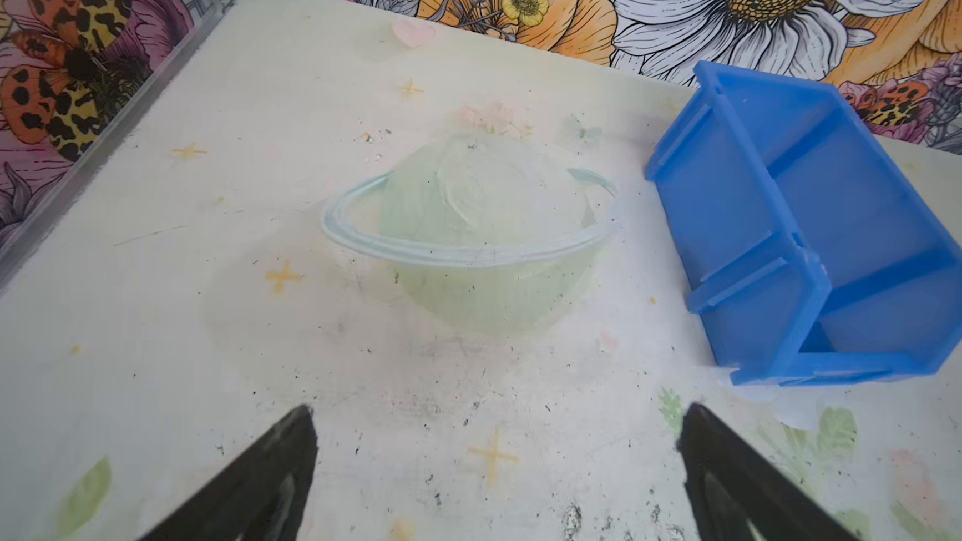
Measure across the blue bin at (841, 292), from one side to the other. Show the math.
Real size ≈ 19.9 cm
Edge pixels: (696, 312), (890, 160)
Size in the image = sqrt((890 - 696)^2 + (312 - 160)^2) = 246 px
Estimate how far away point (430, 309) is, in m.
0.278
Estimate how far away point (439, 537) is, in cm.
21.2
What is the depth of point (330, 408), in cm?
23.3
